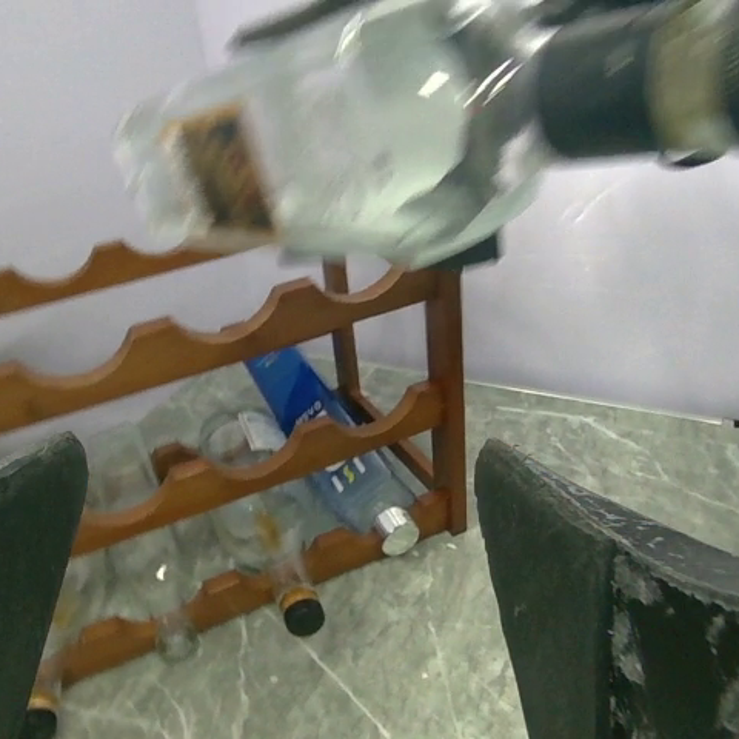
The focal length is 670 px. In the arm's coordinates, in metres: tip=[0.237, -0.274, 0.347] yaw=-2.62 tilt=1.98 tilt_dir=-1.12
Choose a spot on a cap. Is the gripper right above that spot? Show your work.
Cap: at (394, 524)
Where the gripper would land: below the picture
Error right in the picture ≈ 0.033 m
Error up in the picture ≈ 0.295 m
Picture right, in the arm's axes = (cos(yaw), sin(yaw)) = (cos(-2.62), sin(-2.62)) = (-0.867, -0.498)
Picture up, in the arm's axes = (-sin(yaw), cos(yaw)) = (0.498, -0.867)
Move = error right * picture right + error up * picture up = 0.033 * (-0.867, -0.498) + 0.295 * (0.498, -0.867) = (0.118, -0.272) m
Goal = tip + move = (0.237, -0.274) + (0.118, -0.272) = (0.355, -0.546) m
Length of the move = sqrt(0.118^2 + (-0.272)^2) = 0.296 m
Lined up (within 0.02 m)? 0.296 >= 0.02, so no
